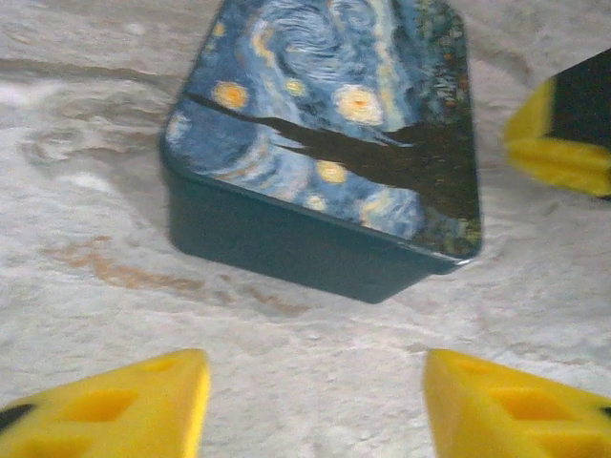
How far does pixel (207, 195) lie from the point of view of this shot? Around 12.8 cm.
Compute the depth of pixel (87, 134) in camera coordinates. Around 19.4 cm.
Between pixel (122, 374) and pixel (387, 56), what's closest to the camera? Pixel (122, 374).
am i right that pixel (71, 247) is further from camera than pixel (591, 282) No.
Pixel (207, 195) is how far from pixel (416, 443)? Around 15.5 cm.
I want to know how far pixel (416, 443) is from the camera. Around 18.1 cm.
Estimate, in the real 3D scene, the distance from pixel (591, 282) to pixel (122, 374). Around 31.3 cm.
